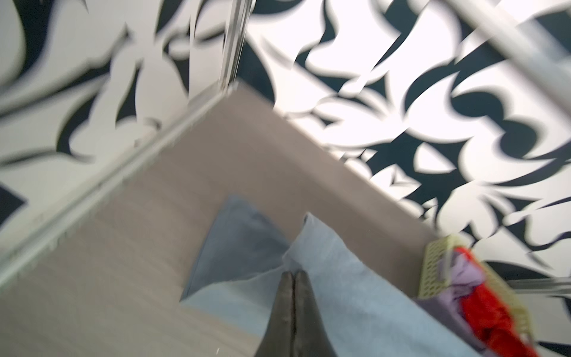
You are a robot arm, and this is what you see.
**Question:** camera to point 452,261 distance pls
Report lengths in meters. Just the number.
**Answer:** 0.490

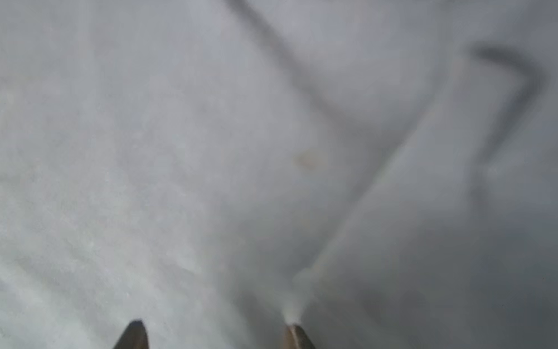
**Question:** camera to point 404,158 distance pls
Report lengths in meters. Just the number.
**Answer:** 0.110

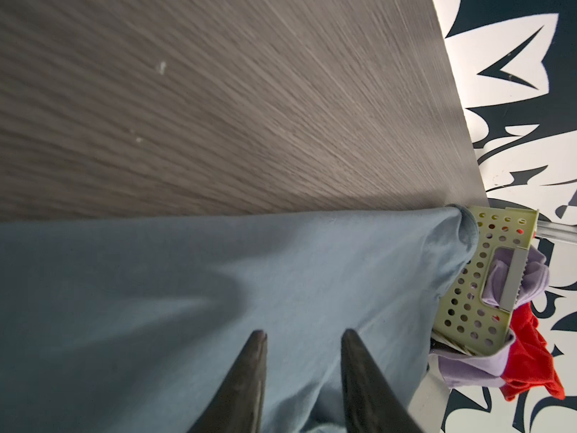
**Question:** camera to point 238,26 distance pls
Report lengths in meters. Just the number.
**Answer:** 0.085

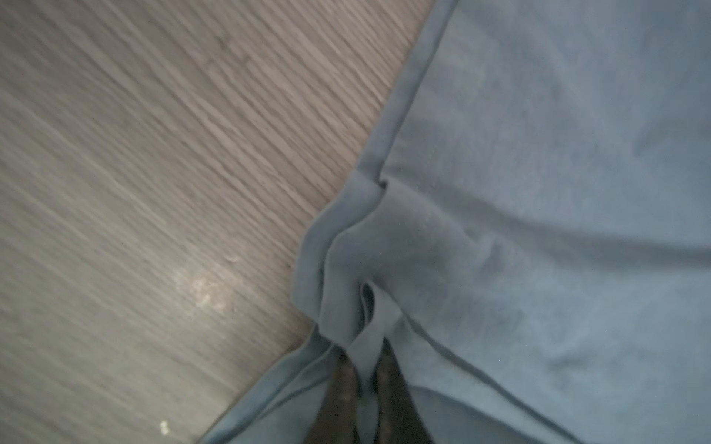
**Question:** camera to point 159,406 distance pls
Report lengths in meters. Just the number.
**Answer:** 0.089

